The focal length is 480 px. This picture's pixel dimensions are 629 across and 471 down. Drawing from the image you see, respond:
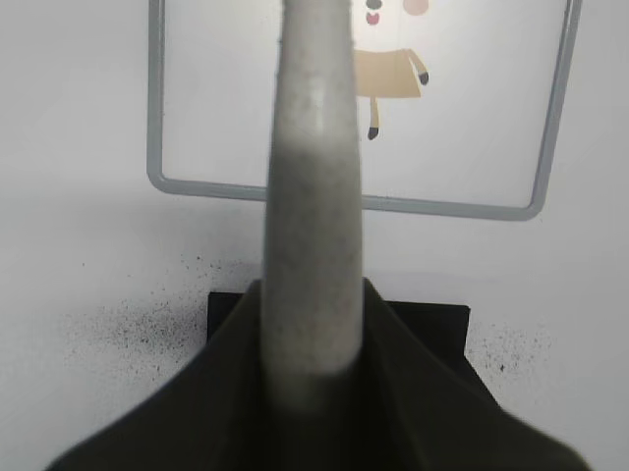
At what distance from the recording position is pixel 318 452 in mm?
90

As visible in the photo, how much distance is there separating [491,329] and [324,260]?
0.244 m

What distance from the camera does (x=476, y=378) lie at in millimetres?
293

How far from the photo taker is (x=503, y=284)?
0.291 m

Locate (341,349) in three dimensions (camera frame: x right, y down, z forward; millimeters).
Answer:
(5, 25, 90)

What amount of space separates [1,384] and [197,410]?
29.6 centimetres

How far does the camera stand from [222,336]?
0.093 metres

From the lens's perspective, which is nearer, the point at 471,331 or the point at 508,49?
the point at 508,49

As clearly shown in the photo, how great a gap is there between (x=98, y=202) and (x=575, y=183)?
0.883ft

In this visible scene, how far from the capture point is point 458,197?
0.273 meters

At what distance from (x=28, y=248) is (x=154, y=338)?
0.087m

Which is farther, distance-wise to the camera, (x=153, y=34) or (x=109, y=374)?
(x=109, y=374)

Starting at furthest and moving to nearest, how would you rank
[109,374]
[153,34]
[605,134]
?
[109,374]
[605,134]
[153,34]

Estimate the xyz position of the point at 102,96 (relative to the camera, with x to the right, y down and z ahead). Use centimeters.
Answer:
(-11.4, -6.4, 25.8)

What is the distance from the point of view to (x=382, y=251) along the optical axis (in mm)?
284

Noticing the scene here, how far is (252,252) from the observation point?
11.09 inches

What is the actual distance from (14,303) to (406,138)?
0.245 metres

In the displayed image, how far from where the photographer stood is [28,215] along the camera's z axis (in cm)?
27.2

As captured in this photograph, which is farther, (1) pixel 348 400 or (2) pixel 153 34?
(2) pixel 153 34

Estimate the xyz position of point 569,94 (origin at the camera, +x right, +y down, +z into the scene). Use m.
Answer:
(0.138, -0.067, 0.264)

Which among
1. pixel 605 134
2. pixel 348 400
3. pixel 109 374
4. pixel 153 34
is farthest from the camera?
pixel 109 374

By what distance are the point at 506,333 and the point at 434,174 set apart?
11.2cm

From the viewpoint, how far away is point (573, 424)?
0.316 m
